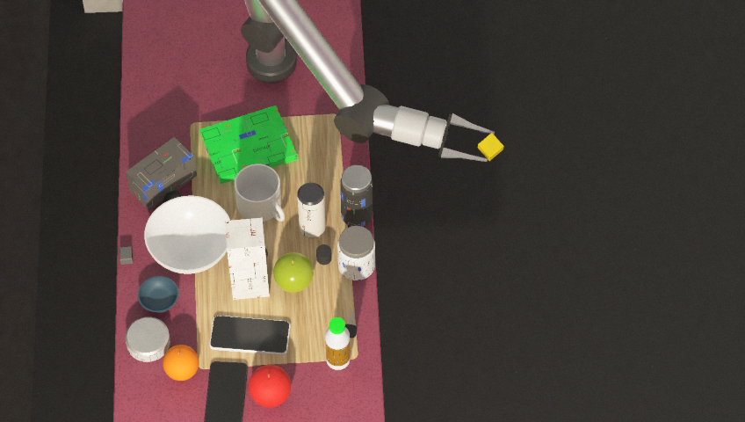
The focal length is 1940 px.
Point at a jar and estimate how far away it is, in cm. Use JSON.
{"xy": [356, 196], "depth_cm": 381.7}
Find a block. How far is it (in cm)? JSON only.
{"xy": [126, 255], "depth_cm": 386.8}
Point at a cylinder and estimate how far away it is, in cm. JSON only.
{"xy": [323, 254], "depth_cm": 385.6}
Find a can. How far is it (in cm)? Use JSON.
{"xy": [311, 210], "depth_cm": 381.5}
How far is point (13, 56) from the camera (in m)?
4.538
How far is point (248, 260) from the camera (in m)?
3.712
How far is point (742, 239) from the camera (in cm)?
483.0
